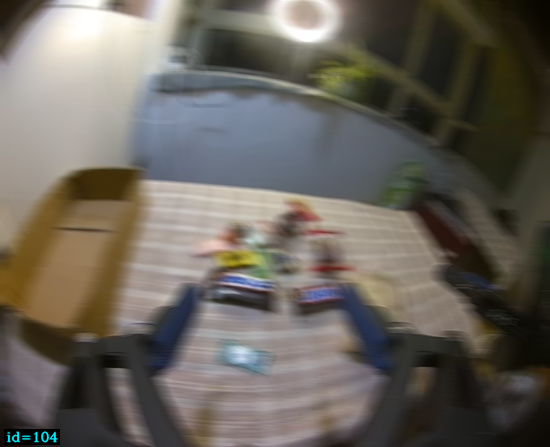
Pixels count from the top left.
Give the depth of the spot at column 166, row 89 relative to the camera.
505 millimeters
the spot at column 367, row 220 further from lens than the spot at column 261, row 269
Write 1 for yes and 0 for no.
1
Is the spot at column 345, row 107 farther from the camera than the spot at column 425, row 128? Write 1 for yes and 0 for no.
0
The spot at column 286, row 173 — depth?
799 millimeters
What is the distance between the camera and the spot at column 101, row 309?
137 millimeters
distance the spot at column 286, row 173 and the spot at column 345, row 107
342 millimeters
